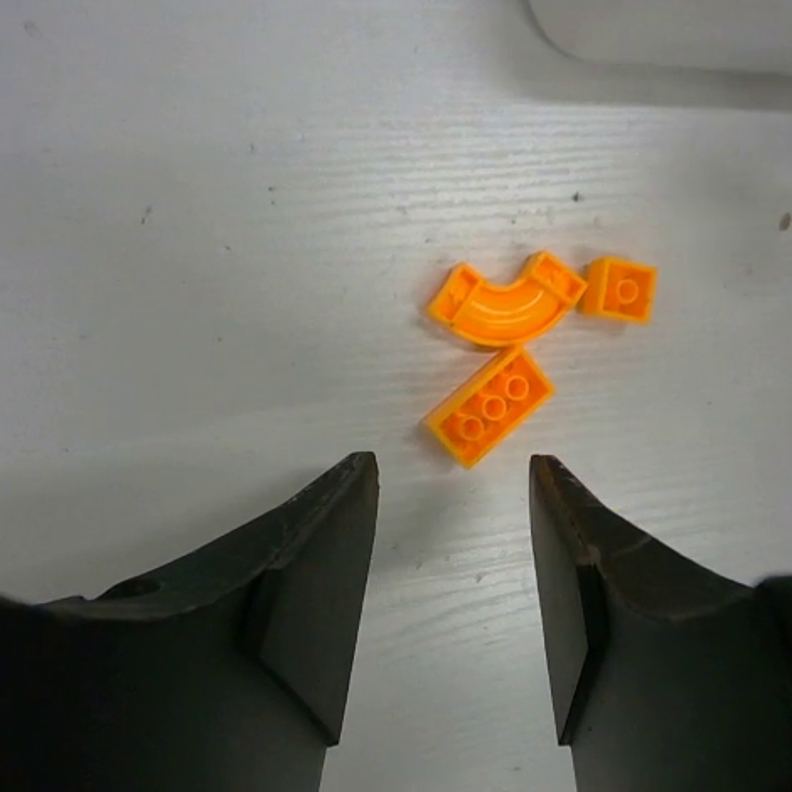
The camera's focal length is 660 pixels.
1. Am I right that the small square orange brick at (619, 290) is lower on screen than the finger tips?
No.
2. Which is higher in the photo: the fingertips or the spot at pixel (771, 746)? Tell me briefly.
The fingertips are higher in the photo.
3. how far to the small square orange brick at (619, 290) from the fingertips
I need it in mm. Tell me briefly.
70 millimetres away.
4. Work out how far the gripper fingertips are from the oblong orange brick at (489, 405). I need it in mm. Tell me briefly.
27 millimetres away.
